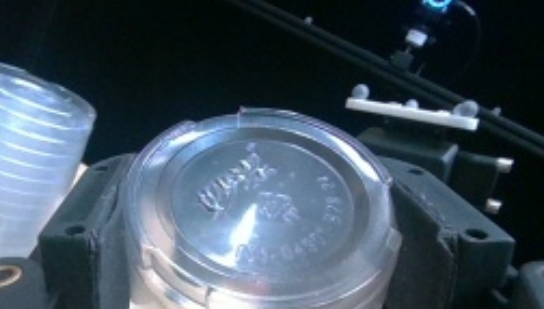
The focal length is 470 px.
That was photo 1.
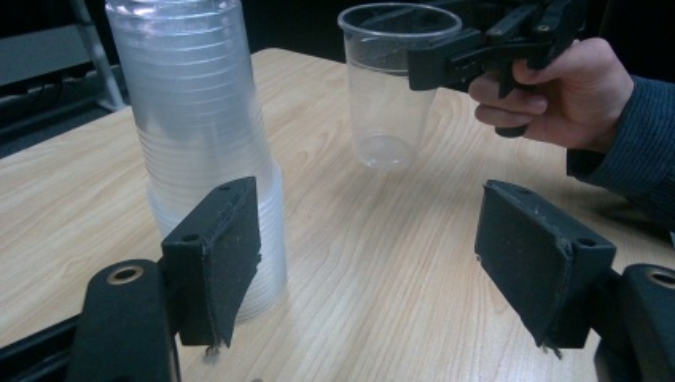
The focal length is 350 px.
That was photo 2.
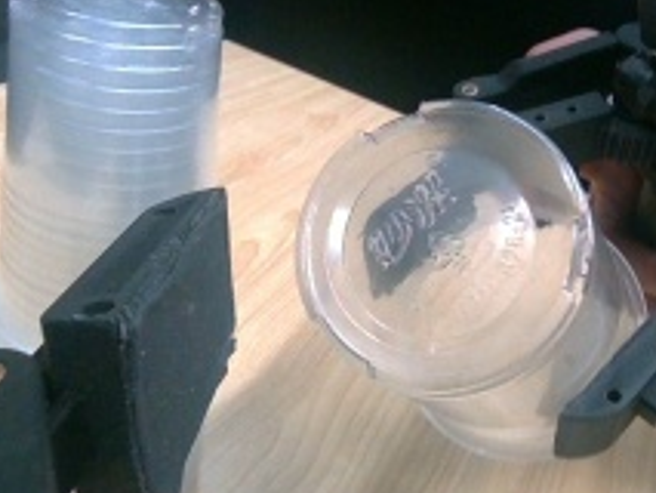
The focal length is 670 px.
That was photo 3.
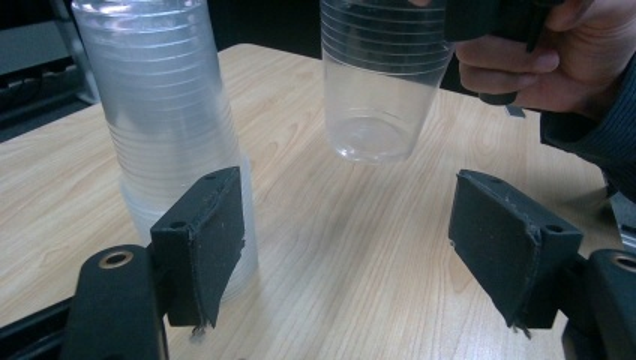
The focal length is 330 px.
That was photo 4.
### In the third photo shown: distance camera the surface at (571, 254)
Maybe 10.0 cm.

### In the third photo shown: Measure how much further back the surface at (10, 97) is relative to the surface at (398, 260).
Around 5.9 cm, I think.

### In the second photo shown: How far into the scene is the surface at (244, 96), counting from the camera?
Around 15.6 cm.

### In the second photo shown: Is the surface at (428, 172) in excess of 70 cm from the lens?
No.

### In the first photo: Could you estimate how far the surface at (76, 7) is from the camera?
Somewhere near 121.7 cm.

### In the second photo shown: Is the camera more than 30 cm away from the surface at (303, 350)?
No.

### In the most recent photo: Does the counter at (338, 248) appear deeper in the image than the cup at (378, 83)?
Yes.

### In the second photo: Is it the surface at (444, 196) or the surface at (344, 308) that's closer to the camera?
The surface at (344, 308) is the nearer one.

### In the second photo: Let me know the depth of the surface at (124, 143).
I'd estimate 37.8 cm.

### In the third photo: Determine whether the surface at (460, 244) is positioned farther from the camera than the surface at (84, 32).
No.

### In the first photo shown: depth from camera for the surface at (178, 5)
114.0 cm or so.

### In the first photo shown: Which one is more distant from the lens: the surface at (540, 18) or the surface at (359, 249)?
The surface at (540, 18), it's more distant.

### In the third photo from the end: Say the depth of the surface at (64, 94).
Depth: 169.1 cm.

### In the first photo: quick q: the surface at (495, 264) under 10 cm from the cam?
Yes.

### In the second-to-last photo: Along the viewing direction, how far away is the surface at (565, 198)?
Roughly 10.2 cm.

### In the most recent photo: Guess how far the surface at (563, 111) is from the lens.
The camera is 22.8 cm from the surface at (563, 111).

